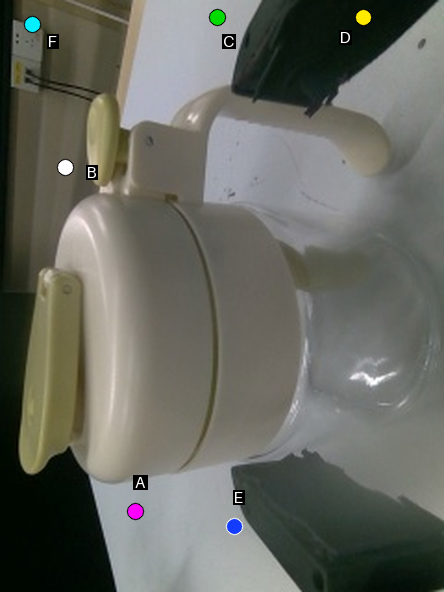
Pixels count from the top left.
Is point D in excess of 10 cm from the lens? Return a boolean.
false
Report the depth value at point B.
About 144.3 cm.
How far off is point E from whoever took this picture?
That's 24.7 cm.
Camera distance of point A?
About 39.3 cm.
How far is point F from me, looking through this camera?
It's 120.8 cm away.
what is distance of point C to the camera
Roughly 26.4 cm.
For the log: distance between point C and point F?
That's roughly 125.2 cm.
